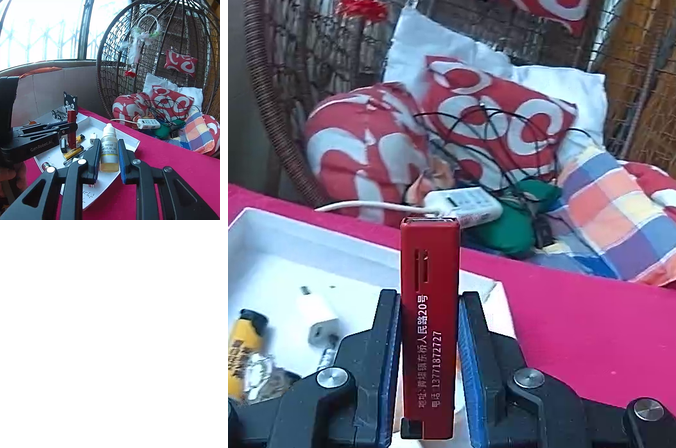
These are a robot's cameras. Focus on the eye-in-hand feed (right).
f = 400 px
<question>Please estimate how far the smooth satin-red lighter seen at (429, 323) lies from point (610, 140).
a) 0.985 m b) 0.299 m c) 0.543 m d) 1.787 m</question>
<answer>a</answer>
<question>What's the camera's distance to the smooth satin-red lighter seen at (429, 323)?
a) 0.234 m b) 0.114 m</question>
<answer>b</answer>
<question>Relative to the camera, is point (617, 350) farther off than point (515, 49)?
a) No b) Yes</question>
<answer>a</answer>
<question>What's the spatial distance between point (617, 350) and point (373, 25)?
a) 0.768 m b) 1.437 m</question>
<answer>a</answer>
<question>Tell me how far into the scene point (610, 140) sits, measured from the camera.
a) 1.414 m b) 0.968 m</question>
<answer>b</answer>
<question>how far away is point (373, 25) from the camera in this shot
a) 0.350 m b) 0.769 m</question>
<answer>b</answer>
